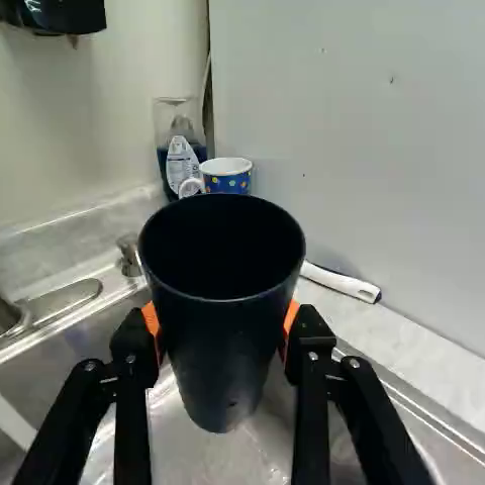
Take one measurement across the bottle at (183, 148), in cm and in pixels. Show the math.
Actual size ≈ 8.8 cm
Edges: (156, 150), (206, 147)
Size in pixels = √((206 - 156)² + (150 - 147)²) = 50 px
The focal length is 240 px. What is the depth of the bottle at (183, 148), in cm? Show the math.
Depth = focal length · actual size / size in pixels = 240 · 8.8 / 50 = 42.2 cm
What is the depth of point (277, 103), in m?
0.337
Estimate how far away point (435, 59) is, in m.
0.206
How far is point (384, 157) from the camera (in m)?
0.266
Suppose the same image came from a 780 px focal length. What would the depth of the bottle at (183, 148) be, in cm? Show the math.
Depth = focal length · actual size / size in pixels = 780 · 8.8 / 50 = 137.3 cm
